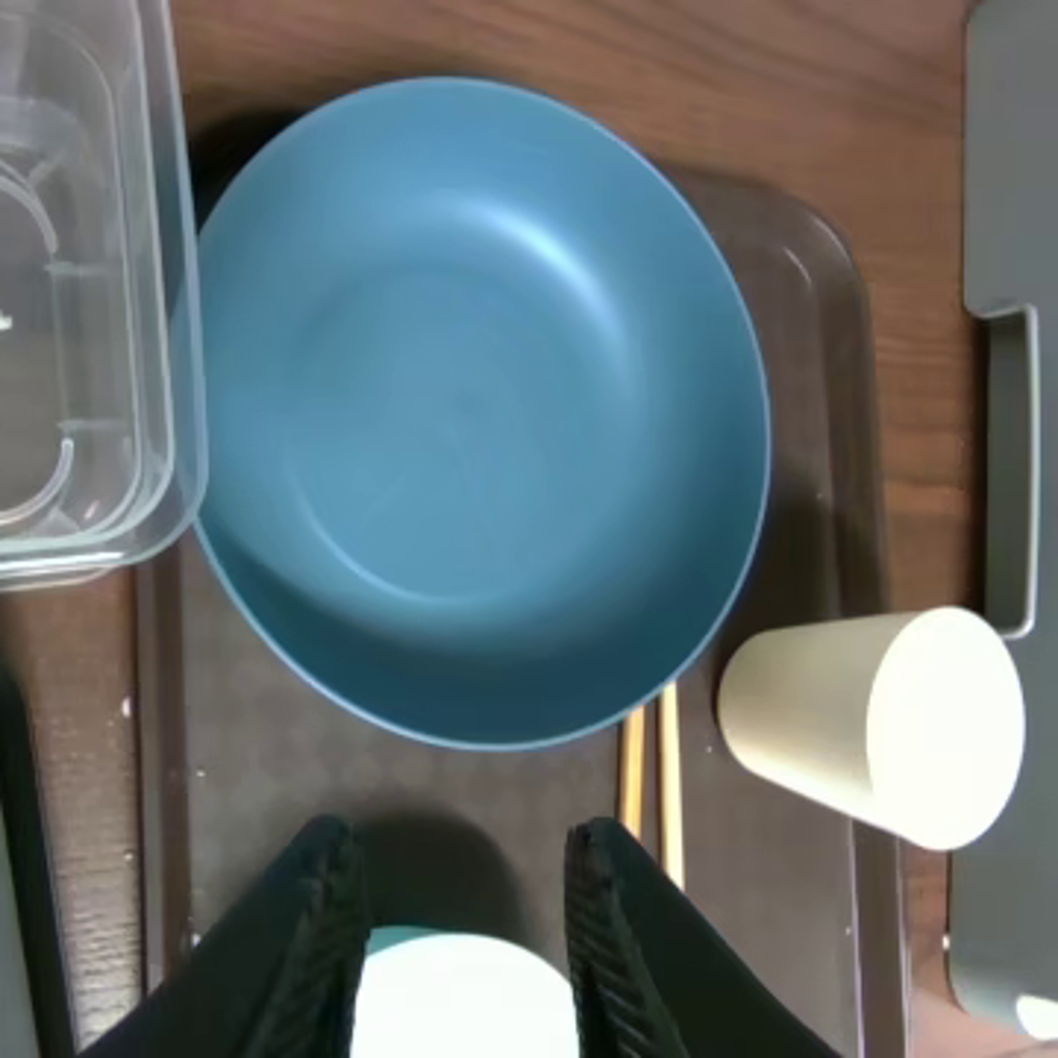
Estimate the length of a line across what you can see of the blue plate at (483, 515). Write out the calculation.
Physical size ≈ 20.2 cm
Opposite edges: (484, 83), (484, 747)
Apparent size = 747 − 83 = 664 px
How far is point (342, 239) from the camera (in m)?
0.311
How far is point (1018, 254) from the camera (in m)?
0.429
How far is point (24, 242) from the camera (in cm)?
27.4
